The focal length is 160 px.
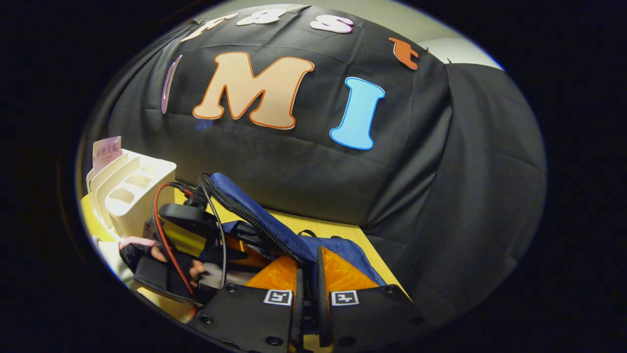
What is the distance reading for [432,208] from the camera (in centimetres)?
65.0

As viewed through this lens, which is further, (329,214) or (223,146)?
(329,214)

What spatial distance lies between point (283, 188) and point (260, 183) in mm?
89

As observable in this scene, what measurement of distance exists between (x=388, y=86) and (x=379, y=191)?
52.1 centimetres

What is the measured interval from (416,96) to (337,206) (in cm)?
69.1

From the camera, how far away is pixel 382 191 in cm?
62.8

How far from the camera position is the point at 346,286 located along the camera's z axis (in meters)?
0.076

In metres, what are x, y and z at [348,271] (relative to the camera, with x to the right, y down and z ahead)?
(0.024, 0.074, 0.095)

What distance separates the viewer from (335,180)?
58.5 centimetres

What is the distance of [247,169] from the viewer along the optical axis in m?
0.534

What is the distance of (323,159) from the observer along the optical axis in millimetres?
554

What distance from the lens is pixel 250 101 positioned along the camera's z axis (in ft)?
1.435

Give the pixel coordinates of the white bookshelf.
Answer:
[132,191]

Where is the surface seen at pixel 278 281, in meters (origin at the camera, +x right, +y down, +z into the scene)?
(-0.024, 0.074, 0.081)

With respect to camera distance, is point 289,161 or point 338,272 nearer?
point 338,272

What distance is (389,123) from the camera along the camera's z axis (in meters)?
0.542

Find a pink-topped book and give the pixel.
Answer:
(107, 152)

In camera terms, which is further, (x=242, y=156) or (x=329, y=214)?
(x=329, y=214)

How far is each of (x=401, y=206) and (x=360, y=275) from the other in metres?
0.680
